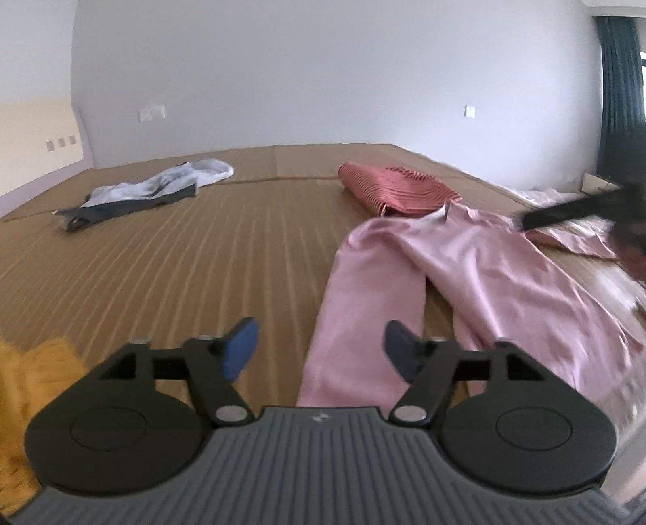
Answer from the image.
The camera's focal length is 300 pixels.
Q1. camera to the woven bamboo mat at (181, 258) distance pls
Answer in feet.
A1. 1.5 feet

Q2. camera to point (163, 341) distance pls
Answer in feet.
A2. 1.0 feet

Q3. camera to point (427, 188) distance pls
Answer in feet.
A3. 2.2 feet

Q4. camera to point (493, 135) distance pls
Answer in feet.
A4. 6.2 feet

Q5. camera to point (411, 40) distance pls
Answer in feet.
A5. 5.0 feet

